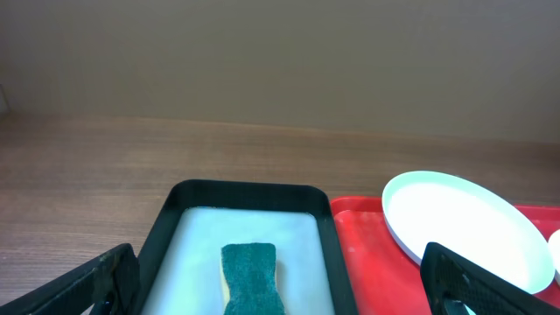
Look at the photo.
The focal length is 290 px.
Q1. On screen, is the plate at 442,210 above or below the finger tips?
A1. Above.

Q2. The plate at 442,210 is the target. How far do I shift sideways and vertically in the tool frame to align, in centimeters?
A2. 21.9 centimeters right, 15.9 centimeters down.

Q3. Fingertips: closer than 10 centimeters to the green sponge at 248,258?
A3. No.

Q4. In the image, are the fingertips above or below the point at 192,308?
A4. Above.

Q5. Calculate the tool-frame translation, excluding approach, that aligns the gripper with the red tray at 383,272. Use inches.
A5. 4.3 inches right, 6.6 inches down.

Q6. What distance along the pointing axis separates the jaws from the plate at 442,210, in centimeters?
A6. Roughly 24.2 centimeters.

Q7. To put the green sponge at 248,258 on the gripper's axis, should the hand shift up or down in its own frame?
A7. Down.

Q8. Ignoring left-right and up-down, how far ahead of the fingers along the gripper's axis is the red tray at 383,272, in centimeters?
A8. Roughly 14.4 centimeters.

